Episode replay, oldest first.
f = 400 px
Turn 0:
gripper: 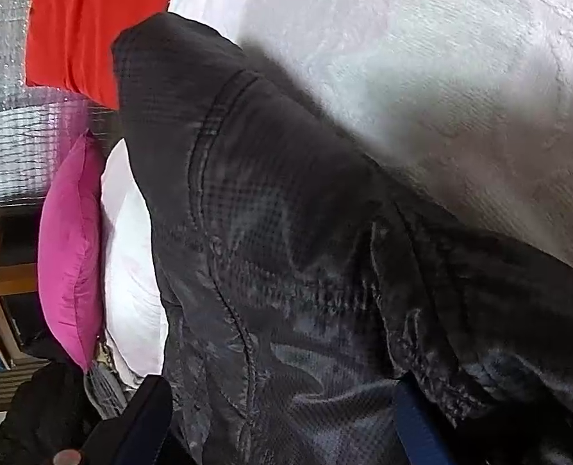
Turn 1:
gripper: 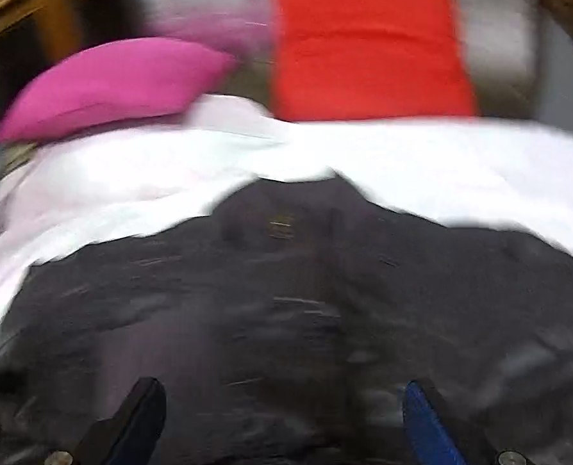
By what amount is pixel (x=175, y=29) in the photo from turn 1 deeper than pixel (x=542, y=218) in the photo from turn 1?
56.6 centimeters.
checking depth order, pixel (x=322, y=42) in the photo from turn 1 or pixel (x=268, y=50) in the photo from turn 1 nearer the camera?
Pixel (x=322, y=42) in the photo from turn 1.
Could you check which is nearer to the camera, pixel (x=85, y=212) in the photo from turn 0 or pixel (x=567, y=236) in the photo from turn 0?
Pixel (x=567, y=236) in the photo from turn 0.
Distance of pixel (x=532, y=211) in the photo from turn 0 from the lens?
9.6 centimeters.
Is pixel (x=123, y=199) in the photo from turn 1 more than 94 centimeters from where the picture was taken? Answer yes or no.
No.
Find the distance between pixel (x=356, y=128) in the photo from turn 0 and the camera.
15.9 centimeters.
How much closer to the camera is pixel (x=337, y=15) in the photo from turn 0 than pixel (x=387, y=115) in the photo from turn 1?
52.5 centimeters.
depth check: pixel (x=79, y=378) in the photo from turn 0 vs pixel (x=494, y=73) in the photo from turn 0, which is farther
Pixel (x=79, y=378) in the photo from turn 0.
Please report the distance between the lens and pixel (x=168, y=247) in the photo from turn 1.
36.8 centimeters.
